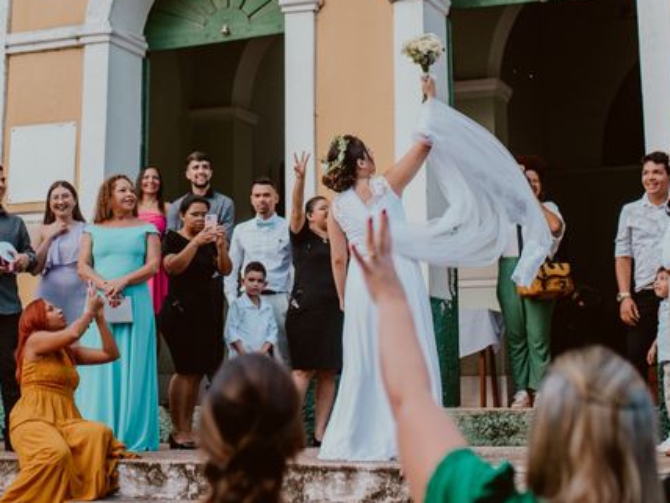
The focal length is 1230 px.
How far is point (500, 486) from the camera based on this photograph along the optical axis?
2192mm

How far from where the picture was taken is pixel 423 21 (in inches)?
377

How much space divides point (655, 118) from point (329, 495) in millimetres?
3934

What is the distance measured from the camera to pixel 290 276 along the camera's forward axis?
9015 millimetres

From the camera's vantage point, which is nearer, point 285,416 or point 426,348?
point 285,416

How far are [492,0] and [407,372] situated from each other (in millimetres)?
8061

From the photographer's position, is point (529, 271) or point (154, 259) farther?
point (154, 259)

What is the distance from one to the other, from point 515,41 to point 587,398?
12708 mm

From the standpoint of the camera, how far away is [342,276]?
730 centimetres

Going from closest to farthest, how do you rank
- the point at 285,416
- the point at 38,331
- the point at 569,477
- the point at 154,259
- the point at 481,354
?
the point at 569,477 < the point at 285,416 < the point at 38,331 < the point at 154,259 < the point at 481,354

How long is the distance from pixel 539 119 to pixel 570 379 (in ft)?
44.1

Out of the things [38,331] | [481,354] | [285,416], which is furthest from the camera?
[481,354]

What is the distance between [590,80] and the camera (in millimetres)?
15283

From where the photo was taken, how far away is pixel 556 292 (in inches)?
355

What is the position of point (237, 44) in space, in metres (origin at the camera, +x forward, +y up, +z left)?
(14.11, 2.39, 1.13)

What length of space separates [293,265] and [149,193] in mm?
1390

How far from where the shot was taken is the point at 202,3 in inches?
437

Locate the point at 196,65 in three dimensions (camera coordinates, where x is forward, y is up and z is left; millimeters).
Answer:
(14112, 2160, 1606)

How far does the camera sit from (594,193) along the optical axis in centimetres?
1513

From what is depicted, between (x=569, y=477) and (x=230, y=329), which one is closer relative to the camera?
(x=569, y=477)

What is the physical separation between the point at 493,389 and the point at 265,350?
2.54m

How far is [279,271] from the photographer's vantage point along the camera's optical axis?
29.5 ft

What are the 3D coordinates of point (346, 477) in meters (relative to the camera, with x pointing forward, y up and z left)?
(6.49, -1.18, -0.06)
